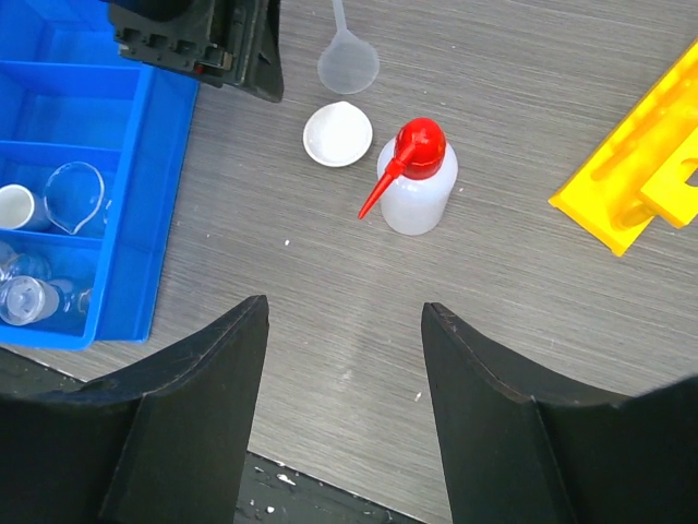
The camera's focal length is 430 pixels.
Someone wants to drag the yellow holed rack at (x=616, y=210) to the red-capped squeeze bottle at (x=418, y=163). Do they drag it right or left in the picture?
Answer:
Left
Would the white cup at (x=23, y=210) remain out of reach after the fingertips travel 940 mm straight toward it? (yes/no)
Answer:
No
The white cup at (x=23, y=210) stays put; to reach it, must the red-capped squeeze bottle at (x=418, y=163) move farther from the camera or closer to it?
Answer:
Farther
